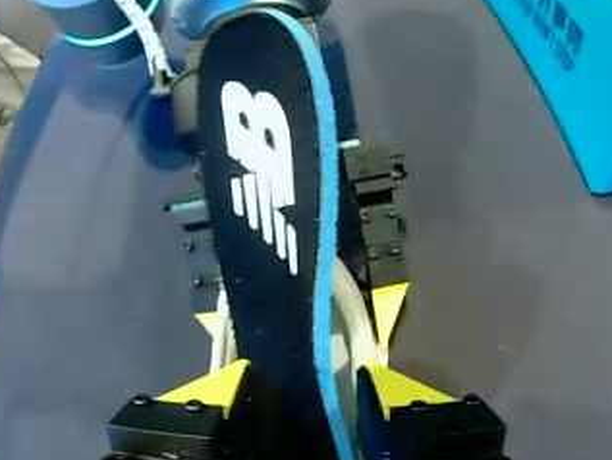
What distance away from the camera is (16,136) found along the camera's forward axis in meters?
0.456

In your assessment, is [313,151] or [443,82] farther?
[443,82]

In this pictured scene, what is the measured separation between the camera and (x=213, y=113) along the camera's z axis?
0.131 metres

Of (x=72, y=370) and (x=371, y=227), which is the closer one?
(x=371, y=227)

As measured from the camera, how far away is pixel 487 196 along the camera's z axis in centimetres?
27.3

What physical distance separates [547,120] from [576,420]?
23.3 cm

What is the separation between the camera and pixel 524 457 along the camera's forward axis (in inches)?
7.67

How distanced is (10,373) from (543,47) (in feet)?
1.848

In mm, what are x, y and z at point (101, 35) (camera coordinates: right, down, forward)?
(-158, -147, 258)

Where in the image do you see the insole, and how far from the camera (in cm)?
(273, 242), 12.2 cm

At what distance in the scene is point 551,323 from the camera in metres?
0.225

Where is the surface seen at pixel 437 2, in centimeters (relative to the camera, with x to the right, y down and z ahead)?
(14.3, -24.5, 37.5)

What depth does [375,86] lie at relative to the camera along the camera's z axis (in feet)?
1.115

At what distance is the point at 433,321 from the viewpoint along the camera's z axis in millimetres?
247

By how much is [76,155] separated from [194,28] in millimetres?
271

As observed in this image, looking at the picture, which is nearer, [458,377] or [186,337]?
[458,377]

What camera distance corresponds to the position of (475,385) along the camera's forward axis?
0.732 ft

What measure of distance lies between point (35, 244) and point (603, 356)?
0.503 metres
